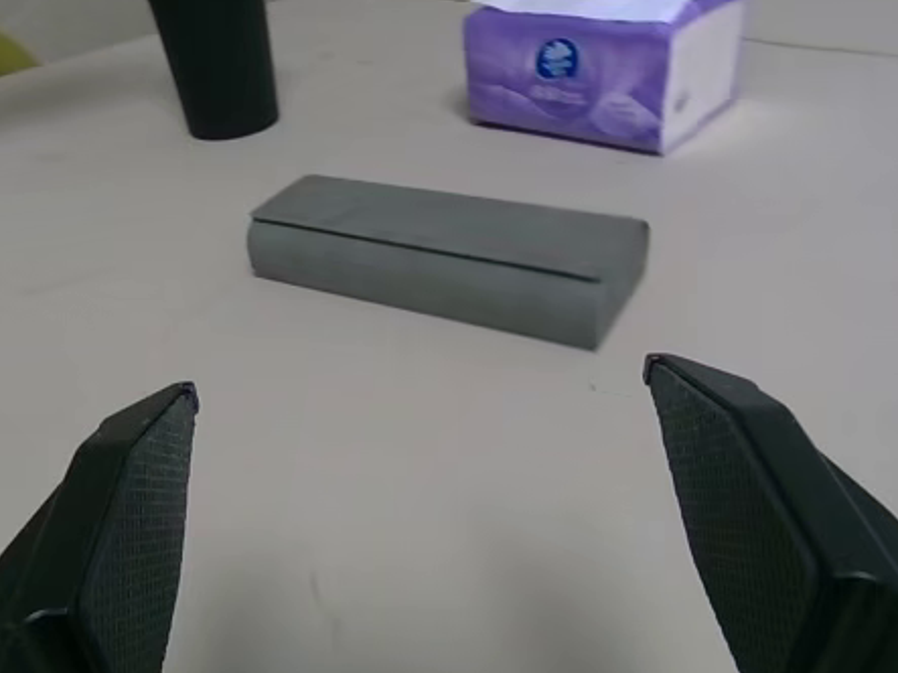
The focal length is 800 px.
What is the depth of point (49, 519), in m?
0.092
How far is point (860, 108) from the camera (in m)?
0.423
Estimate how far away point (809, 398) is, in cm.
24.7
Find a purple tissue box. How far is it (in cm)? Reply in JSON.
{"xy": [619, 84], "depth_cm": 39.8}
